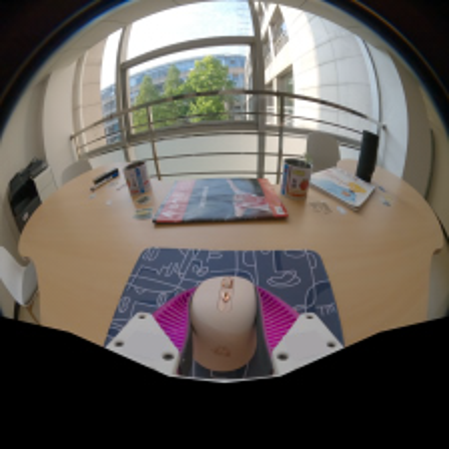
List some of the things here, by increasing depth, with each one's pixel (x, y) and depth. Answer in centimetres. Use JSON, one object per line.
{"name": "dark blue mouse pad", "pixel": [299, 277], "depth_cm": 23.0}
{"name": "cylindrical can", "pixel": [297, 171], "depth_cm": 37.0}
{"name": "cylindrical can", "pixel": [135, 175], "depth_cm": 43.3}
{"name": "white book", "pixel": [337, 183], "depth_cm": 46.7}
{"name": "white chair", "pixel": [321, 147], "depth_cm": 114.5}

